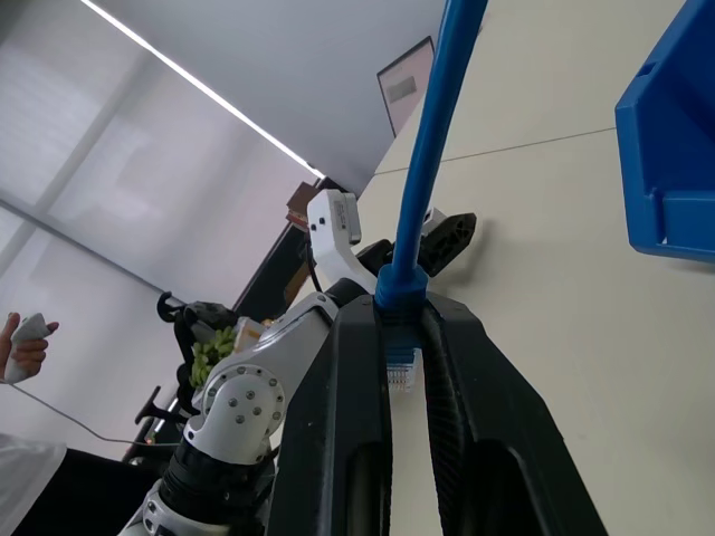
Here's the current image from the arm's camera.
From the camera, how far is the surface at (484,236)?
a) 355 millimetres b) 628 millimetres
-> a
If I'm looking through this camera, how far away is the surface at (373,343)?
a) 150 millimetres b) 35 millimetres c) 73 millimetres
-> c
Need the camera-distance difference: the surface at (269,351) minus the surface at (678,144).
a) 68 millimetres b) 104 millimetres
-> b
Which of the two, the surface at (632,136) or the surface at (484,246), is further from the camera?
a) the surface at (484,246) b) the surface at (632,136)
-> a
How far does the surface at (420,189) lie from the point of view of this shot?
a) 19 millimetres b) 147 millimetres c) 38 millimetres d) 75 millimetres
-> d
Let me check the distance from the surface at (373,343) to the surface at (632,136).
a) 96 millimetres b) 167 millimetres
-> b
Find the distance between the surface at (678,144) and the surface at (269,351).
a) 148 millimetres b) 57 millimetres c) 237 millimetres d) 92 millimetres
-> c
